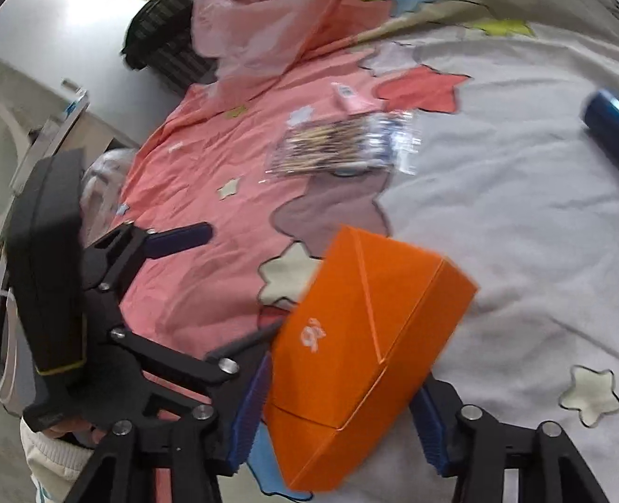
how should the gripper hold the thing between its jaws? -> gently, so it doesn't get crushed
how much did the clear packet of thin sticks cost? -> the photo doesn't show a price, so i can't tell.
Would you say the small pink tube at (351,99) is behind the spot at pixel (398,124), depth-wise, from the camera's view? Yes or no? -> yes
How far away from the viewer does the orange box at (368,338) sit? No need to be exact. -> 8 centimeters
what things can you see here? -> an orange box, a clear packet of thin sticks, a small pink item, a dark blue object, a star-patterned sheet and a black gripper
